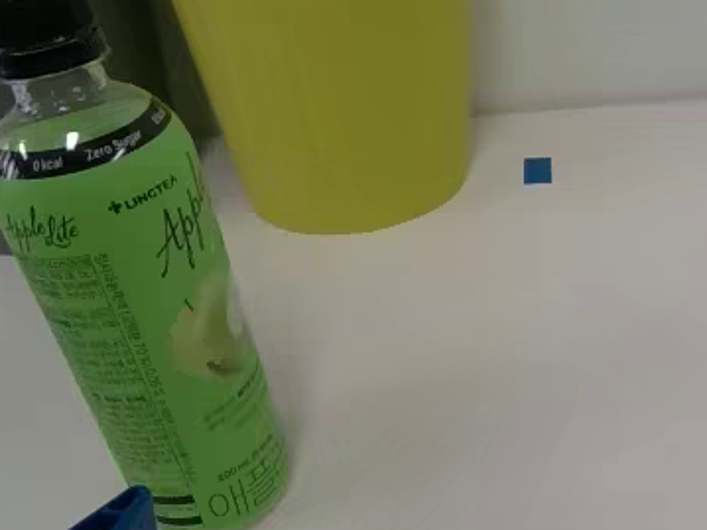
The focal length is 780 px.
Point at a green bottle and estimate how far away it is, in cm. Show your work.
Location: (142, 304)
Edge pixels: (34, 295), (213, 212)
Span in pixels = sqrt((213 - 34)^2 + (295 - 212)^2) = 197 px
Physical span ≈ 6.0 cm
Distance from the camera = focal length * physical span / span in pixels = 780 * 6.0 / 197 = 23.8 cm
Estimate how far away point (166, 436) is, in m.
0.267
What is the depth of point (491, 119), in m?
0.618
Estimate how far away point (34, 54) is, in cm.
20.8
